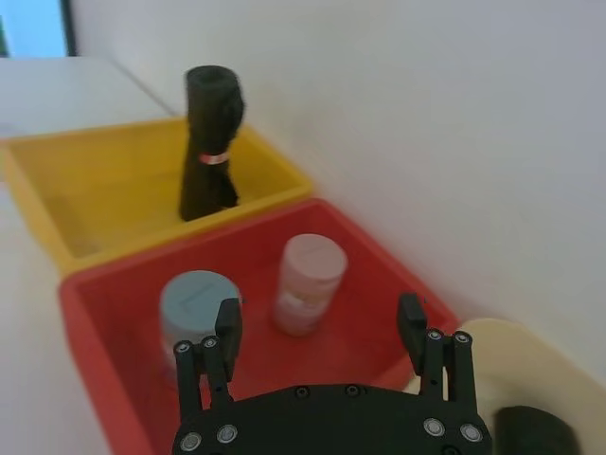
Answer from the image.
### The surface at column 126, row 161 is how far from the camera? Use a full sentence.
The surface at column 126, row 161 appears at a camera distance of 40.5 cm.

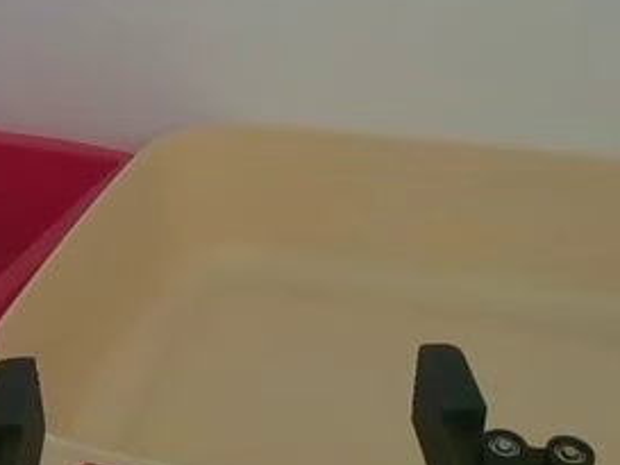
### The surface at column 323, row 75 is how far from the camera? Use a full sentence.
The surface at column 323, row 75 appears at a camera distance of 44.4 cm.

